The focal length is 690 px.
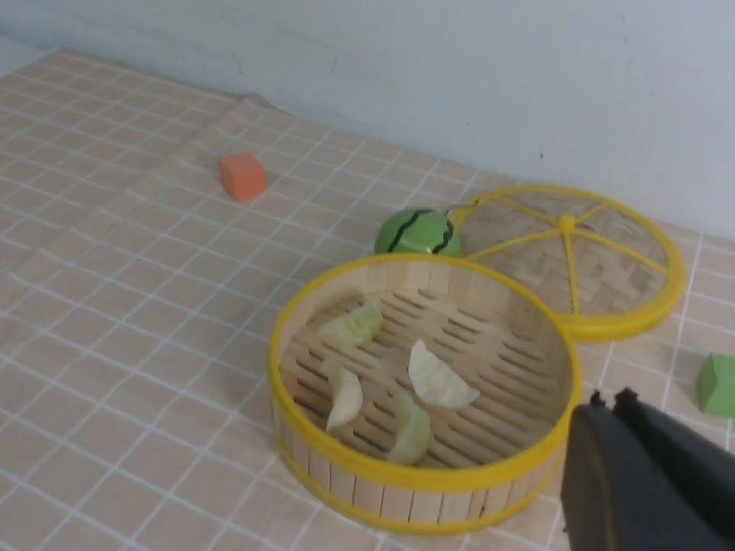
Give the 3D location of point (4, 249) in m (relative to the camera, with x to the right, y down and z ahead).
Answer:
(-0.361, -0.026, 0.680)

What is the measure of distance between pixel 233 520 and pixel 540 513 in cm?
20.6

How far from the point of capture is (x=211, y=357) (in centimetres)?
57.4

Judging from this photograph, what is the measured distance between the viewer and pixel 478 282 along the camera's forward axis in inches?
22.31

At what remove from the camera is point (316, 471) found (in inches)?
17.89

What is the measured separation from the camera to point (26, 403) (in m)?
0.533

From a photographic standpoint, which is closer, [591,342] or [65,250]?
[591,342]

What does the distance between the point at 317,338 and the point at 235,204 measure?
264 mm

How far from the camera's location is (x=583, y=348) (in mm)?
591

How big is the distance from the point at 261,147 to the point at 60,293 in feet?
1.022

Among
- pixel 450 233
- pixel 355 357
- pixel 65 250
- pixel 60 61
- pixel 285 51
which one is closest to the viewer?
pixel 355 357

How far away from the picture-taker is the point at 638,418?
103 millimetres

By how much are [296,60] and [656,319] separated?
519 millimetres

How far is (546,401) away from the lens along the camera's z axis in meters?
0.492

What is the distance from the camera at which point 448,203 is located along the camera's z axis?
0.754m

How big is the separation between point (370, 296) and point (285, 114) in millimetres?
415

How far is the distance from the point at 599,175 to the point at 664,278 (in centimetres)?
16.3

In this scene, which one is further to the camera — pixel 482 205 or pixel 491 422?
pixel 482 205

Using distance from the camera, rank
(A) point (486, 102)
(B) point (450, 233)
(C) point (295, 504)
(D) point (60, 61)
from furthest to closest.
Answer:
(D) point (60, 61)
(A) point (486, 102)
(B) point (450, 233)
(C) point (295, 504)

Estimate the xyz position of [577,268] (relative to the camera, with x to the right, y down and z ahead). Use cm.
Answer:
(18.6, -0.6, 62.6)

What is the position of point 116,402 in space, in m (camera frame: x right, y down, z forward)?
(-0.196, 0.099, 0.535)

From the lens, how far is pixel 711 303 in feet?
2.090

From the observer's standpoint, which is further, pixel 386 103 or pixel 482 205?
pixel 386 103
